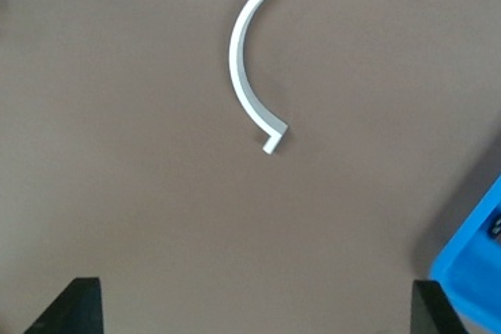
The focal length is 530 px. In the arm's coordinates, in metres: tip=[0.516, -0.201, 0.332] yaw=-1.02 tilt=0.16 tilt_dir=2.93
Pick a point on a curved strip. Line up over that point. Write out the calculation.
Curved strip: at (268, 122)
Where the gripper would land: (319, 100)
Offset right in the picture: about -0.046 m
Offset up in the picture: about -0.018 m
Picture right, in the arm's axes = (cos(yaw), sin(yaw)) = (cos(-1.02), sin(-1.02)) = (0.523, -0.852)
Picture up, in the arm's axes = (-sin(yaw), cos(yaw)) = (0.852, 0.523)
Move = offset right * picture right + offset up * picture up = -0.046 * (0.523, -0.852) + (-0.018) * (0.852, 0.523) = (-0.039, 0.030) m
New position = tip + move = (0.516, -0.201) + (-0.039, 0.030) = (0.477, -0.171) m
Distance to move = sqrt((-0.039)^2 + 0.030^2) = 0.049 m
Lined up before the move (within 0.02 m)? 0.049 >= 0.02, so no
